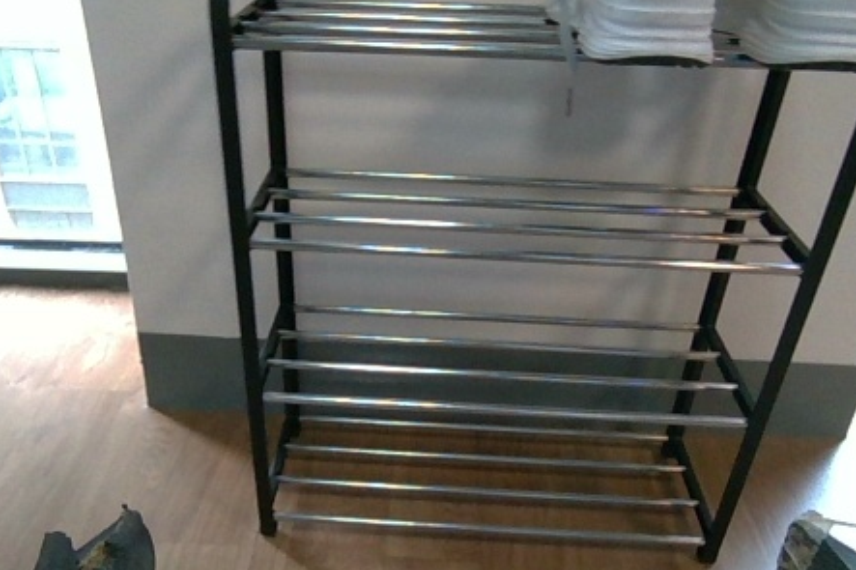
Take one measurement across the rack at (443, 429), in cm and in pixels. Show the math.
Real span ≈ 49.7 cm
Edges: (231, 227), (825, 265)
Span in the image = sqrt((825 - 231)^2 + (265 - 227)^2) = 595 px
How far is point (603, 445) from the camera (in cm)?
94.1
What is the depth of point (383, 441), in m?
0.942
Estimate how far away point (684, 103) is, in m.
0.789
